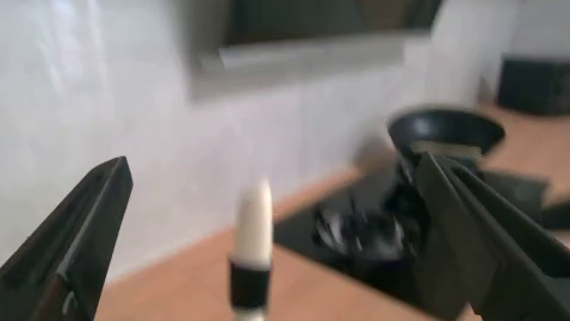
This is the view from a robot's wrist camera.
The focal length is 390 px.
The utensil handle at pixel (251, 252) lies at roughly 237 millimeters from the camera.
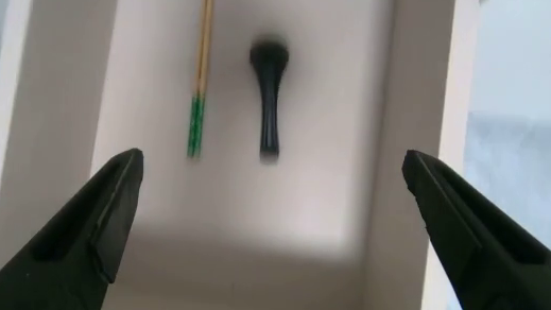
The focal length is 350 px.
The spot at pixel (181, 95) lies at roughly 410 millimeters from the camera.
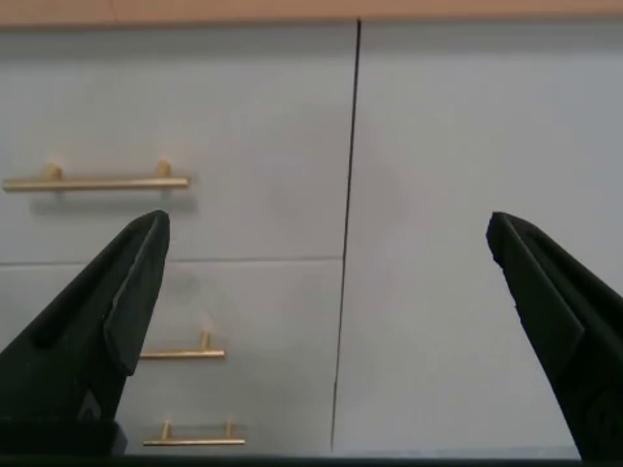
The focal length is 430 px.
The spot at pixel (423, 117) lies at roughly 298 millimeters from the camera.
